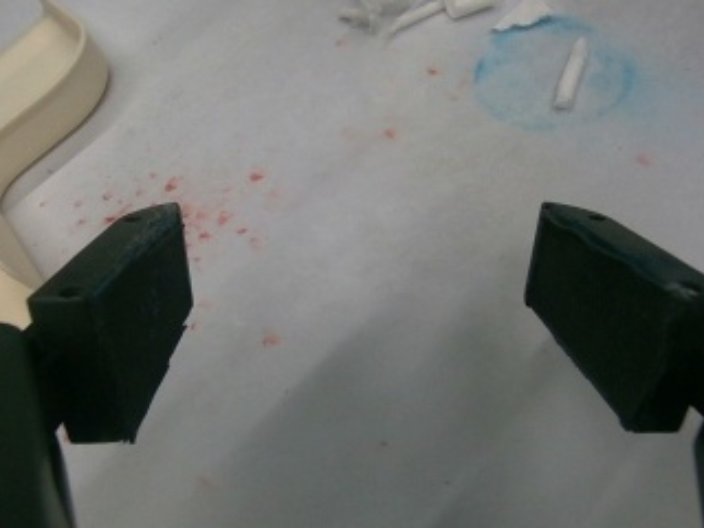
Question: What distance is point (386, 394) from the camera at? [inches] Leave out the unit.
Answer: 4.5

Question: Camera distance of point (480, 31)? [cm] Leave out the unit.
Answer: 16.5

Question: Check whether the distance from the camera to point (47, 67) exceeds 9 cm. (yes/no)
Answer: Yes

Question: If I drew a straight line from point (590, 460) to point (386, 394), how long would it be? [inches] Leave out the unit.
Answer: 1.8

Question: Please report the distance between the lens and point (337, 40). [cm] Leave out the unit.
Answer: 18.2

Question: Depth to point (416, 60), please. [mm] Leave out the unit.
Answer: 166

